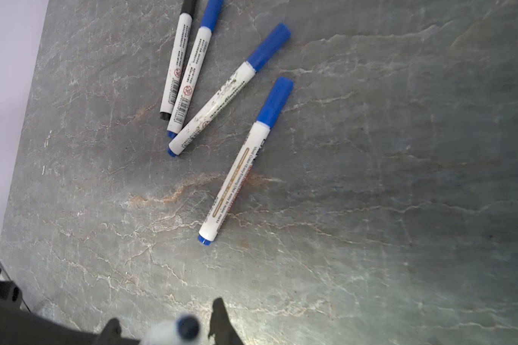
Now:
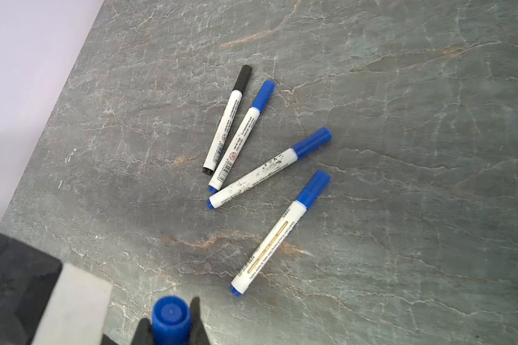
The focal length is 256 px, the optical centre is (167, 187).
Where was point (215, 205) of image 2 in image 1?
[175, 150]
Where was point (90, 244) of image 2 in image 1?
[74, 222]
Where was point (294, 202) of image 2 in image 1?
[255, 124]
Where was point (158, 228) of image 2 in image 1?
[129, 191]
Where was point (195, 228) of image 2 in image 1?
[162, 182]
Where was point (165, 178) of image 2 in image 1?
[130, 136]
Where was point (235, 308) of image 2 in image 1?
[208, 258]
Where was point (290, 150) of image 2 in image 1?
[245, 64]
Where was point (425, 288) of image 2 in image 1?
[419, 189]
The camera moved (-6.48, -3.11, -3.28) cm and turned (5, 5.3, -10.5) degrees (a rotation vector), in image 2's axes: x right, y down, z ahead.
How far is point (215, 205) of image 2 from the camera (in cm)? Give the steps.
Same point in image 1: (175, 150)
Lens distortion: small
With the camera's turn undone = (175, 150) rotated by (-5, -5.3, 10.5) degrees = (156, 172)
Parallax in x = 156 - 215 = -59 px
Pixels from centre = 156 - 167 = -11 px
Depth = (focal length * move right - pixels from centre * move ahead) / parallax = (256 * (-6.48) - (-11) * (-3.28)) / (-59) = (-1658.88 - 36.08) / (-59) = -1694.96 / (-59) = 28.7 cm
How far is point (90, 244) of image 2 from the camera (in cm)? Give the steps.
Same point in image 1: (74, 222)
Lens distortion: small
With the camera's turn undone = (74, 222) rotated by (-5, -5.3, 10.5) degrees = (38, 226)
Parallax in x = 38 - 90 = -52 px
Pixels from centre = 38 - 167 = -129 px
Depth = (focal length * move right - pixels from centre * move ahead) / parallax = (256 * (-6.48) - (-129) * (-3.28)) / (-52) = (-1658.88 - 423.12) / (-52) = -2082 / (-52) = 40.0 cm
